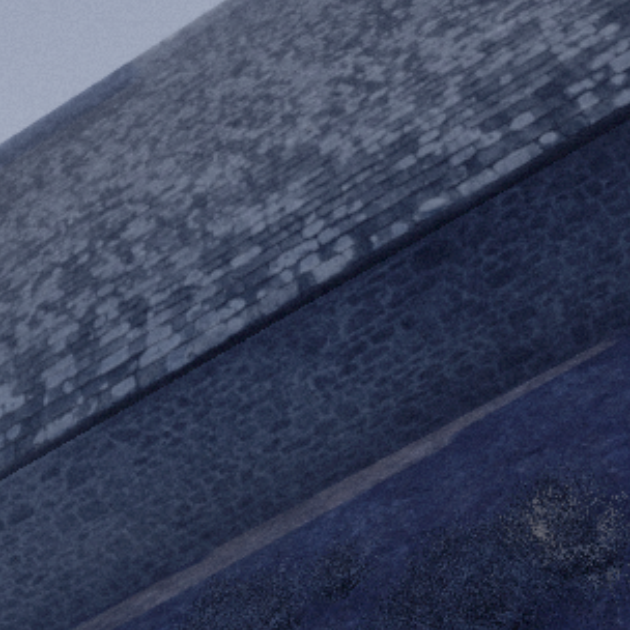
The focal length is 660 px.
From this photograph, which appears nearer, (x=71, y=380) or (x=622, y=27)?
(x=622, y=27)

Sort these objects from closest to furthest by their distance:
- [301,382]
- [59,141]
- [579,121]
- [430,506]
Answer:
[430,506], [579,121], [301,382], [59,141]

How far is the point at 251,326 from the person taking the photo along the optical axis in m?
10.0

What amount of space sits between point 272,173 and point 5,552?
7.73 meters

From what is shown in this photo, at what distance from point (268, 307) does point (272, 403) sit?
4.99 feet

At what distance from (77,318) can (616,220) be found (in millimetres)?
8985

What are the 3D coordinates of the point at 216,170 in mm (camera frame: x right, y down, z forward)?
(-1712, -2569, 12473)

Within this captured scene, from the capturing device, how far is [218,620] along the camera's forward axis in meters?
7.16

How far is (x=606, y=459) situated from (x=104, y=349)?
8031 mm

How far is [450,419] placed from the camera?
10121 millimetres

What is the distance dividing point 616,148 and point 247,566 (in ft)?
26.1

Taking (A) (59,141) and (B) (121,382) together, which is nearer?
(B) (121,382)

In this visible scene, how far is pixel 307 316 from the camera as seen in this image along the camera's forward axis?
10118 mm

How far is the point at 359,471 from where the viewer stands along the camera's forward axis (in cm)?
1038

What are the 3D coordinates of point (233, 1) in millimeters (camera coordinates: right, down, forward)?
(-1743, -7012, 15737)

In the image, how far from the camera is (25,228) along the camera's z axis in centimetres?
1432

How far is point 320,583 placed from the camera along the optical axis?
6.94 meters

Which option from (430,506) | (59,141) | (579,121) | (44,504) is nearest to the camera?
(430,506)

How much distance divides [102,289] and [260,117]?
4245 mm

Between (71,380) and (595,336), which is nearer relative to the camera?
(595,336)

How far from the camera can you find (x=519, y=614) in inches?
187

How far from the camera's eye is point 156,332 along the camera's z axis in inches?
429

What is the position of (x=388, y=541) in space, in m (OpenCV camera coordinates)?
(0.88, 2.67, 7.56)
